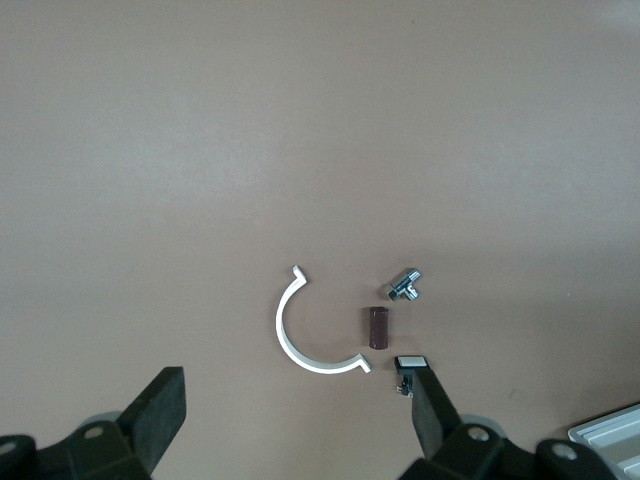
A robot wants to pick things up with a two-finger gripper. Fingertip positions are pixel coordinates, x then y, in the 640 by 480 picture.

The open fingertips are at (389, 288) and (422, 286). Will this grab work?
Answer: No

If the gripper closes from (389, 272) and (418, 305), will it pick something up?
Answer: Yes

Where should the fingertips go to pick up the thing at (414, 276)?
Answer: [[394, 273], [418, 300]]

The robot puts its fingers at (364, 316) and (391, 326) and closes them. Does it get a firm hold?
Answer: Yes

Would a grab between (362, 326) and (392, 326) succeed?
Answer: Yes

